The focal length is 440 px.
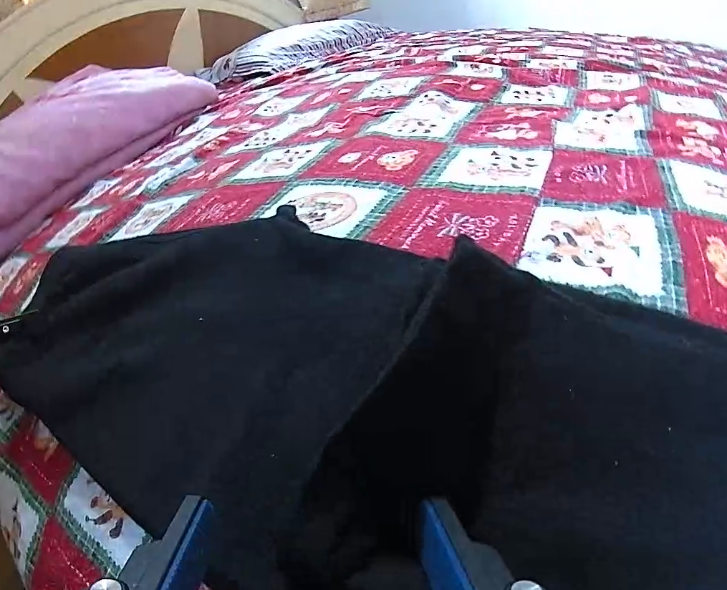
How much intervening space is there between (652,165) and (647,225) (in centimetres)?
10.2

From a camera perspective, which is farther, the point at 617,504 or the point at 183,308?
the point at 183,308

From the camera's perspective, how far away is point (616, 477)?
0.103 meters

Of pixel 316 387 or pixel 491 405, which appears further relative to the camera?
pixel 316 387

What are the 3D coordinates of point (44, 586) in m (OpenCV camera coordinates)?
(-0.166, 0.145, 0.148)

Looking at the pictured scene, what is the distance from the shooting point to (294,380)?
165mm

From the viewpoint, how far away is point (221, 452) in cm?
15.2

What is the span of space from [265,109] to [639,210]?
599 mm

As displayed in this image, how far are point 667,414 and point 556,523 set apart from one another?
49mm

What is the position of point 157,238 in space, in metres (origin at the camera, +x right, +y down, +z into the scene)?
(-0.138, -0.043, 0.280)

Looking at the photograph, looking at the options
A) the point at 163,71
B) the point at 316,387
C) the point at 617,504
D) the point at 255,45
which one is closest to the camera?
the point at 617,504

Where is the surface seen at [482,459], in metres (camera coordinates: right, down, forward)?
(0.036, 0.047, 0.122)

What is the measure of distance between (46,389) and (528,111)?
0.477m

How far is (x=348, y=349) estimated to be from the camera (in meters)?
0.168

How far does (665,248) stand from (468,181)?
138 millimetres

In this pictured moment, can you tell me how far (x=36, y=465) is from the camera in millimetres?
202

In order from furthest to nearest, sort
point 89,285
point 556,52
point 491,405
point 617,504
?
1. point 556,52
2. point 89,285
3. point 491,405
4. point 617,504

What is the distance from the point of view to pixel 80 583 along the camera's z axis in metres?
0.141

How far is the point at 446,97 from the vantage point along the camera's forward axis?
477 millimetres

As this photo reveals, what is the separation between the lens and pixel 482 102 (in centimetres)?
45.0

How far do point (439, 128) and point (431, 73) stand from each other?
26.1cm

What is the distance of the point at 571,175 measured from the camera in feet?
0.902

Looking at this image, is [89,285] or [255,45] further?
[255,45]
